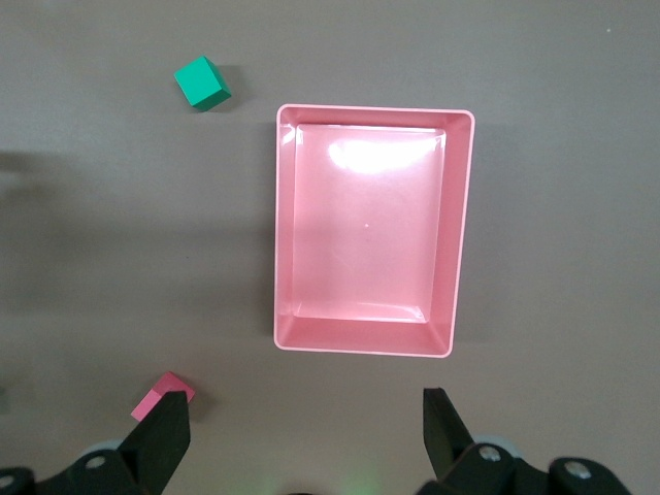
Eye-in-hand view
What does the green cube near (201, 84) measure across?
About 5.7 cm.

whats closer to the camera the green cube near (201, 84) or the pink cube near (170, 383)
The green cube.

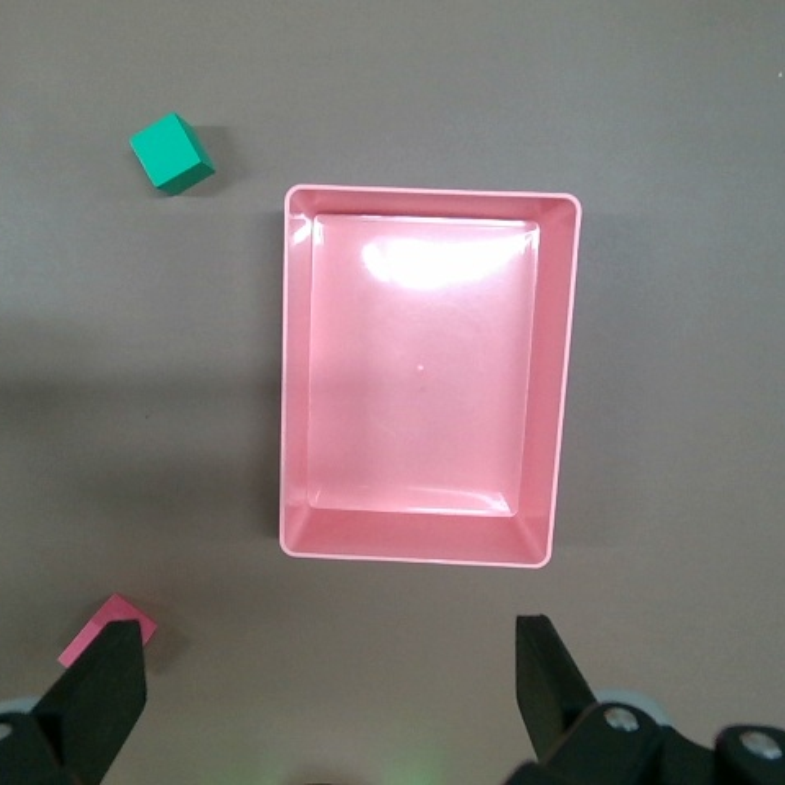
What does the pink bin measure across?
About 24.7 cm.

